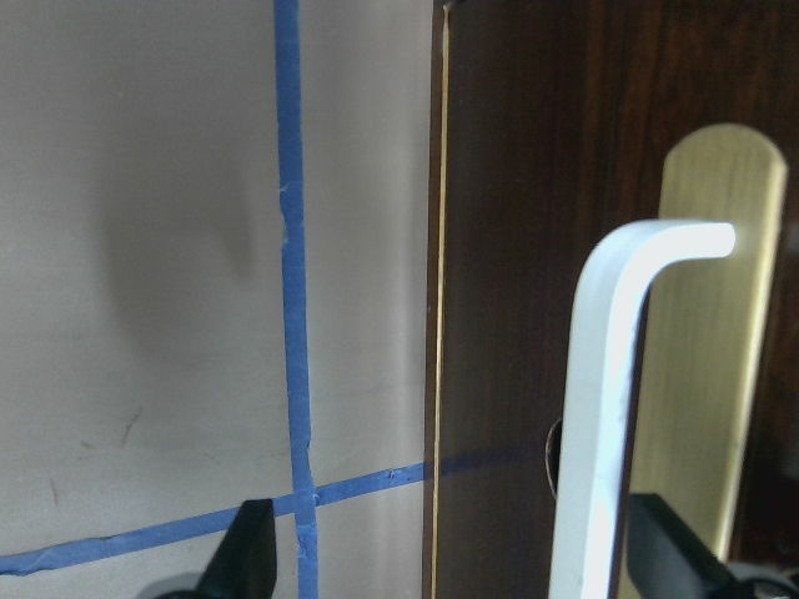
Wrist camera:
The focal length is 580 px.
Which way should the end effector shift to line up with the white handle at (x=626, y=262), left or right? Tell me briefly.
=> The answer is right.
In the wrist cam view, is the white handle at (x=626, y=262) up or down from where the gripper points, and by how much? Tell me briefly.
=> You need 0.070 m up.
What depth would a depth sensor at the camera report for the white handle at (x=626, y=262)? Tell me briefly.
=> 0.118 m or so.
